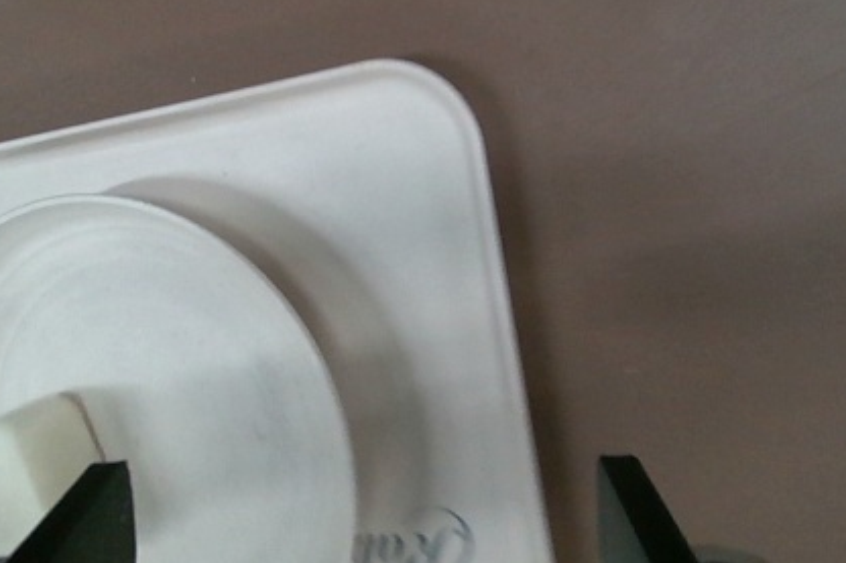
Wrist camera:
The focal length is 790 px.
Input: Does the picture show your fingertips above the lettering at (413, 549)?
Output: yes
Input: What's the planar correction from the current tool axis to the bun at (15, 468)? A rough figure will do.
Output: left 15 centimetres, down 7 centimetres
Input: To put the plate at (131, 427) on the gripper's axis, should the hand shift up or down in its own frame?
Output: down
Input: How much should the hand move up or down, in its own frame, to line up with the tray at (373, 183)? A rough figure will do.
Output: up 5 centimetres
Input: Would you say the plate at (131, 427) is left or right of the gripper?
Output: left
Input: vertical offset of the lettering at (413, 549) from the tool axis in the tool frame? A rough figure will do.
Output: down 8 centimetres
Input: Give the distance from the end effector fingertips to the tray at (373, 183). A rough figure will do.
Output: around 13 centimetres
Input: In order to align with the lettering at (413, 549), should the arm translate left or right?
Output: right
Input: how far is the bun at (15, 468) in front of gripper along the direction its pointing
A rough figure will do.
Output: around 15 centimetres
